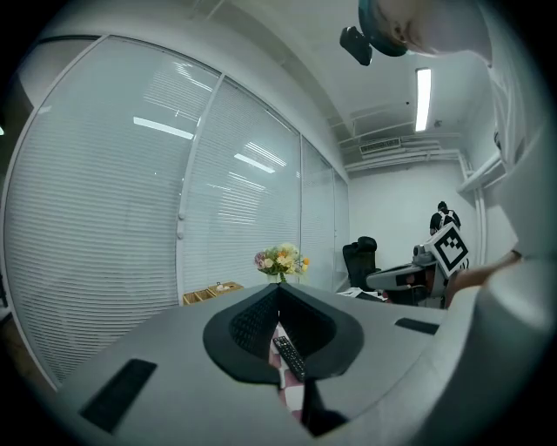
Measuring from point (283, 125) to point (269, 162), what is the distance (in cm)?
56.4

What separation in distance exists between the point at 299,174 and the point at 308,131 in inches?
31.08

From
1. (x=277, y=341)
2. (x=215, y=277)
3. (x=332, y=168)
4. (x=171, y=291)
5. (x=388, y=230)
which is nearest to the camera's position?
(x=277, y=341)

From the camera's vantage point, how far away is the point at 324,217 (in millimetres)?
1835

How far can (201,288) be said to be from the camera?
2.060ft

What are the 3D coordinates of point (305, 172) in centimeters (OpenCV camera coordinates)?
(33.3, -58.2, 150.0)

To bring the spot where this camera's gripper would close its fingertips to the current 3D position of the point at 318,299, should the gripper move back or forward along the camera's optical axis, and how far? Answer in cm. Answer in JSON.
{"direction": "back", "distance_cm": 3.3}

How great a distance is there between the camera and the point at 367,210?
9.315 ft

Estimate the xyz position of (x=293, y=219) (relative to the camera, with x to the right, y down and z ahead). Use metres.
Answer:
(0.154, -0.024, 1.281)

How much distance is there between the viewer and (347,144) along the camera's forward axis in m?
2.762

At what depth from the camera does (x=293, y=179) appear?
1304 millimetres

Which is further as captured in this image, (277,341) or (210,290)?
(210,290)

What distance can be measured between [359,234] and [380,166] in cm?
177.3

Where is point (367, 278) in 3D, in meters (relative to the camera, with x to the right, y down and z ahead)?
(0.159, 0.101, 0.196)

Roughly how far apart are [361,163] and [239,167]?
3.073 metres

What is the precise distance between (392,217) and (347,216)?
106.9 cm

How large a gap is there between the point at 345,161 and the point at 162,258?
12.519 ft

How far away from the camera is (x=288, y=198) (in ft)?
4.023

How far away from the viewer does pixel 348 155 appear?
2.989 m

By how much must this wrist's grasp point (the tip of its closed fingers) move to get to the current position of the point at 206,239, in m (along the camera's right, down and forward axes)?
(-0.403, 0.044, 0.565)

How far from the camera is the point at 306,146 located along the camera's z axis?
157.3 cm

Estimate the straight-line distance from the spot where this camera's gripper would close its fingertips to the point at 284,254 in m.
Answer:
0.481

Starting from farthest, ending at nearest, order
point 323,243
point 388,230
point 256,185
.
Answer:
point 388,230, point 323,243, point 256,185

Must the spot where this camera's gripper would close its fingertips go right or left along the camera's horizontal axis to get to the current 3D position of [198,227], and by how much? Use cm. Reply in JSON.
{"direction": "left", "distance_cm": 43.3}

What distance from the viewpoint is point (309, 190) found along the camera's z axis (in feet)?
5.022

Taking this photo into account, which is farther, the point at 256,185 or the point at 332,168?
the point at 332,168
